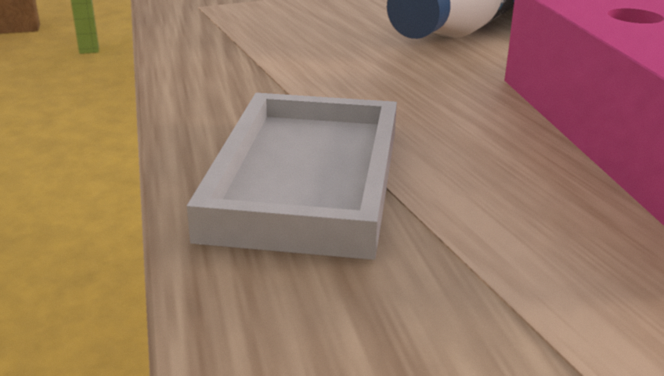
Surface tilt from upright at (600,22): 90 degrees
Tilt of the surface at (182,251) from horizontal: 0 degrees
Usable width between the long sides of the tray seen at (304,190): 2 inches
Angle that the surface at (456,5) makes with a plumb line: 0 degrees
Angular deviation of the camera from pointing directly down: 61 degrees
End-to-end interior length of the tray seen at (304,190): 3 inches
